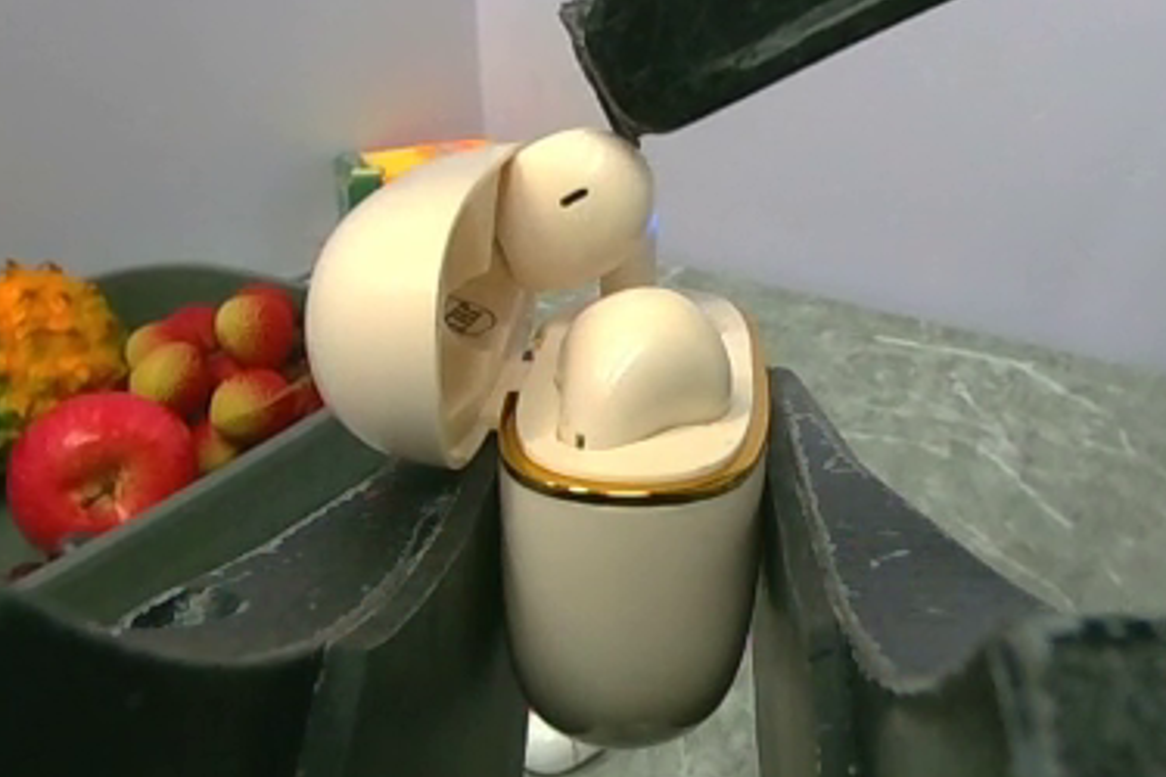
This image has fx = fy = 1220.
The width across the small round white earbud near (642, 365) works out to 1.4 cm.
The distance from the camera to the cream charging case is 9.4 cm.
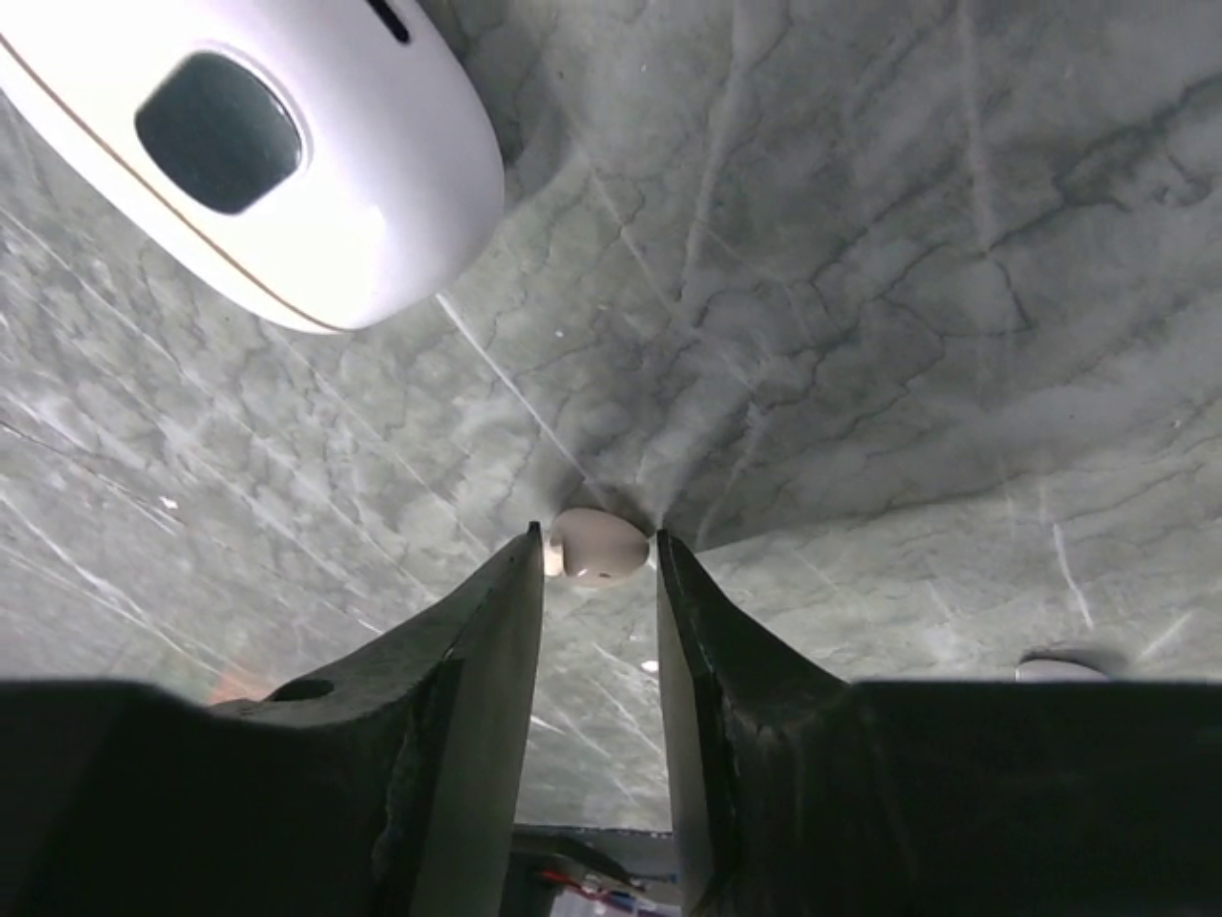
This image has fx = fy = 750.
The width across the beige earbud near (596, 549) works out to 2.0 cm.
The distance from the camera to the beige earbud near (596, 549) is 14.8 cm.
